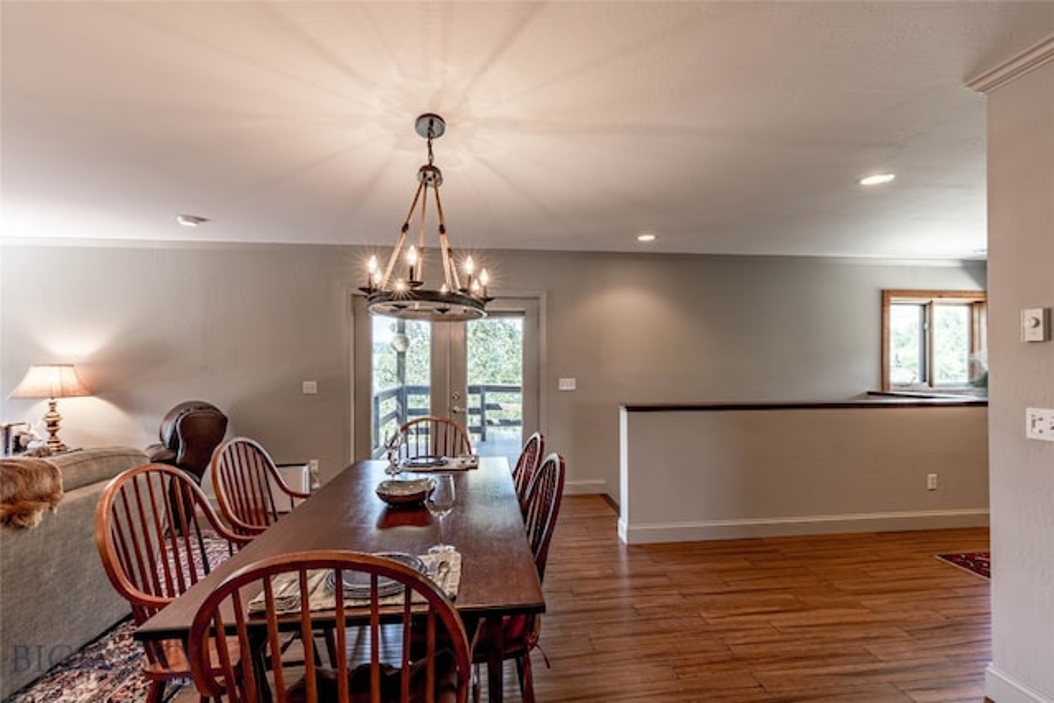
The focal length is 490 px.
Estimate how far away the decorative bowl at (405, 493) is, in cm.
204.3
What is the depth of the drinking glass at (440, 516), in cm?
166.4
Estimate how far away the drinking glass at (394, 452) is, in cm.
279.6
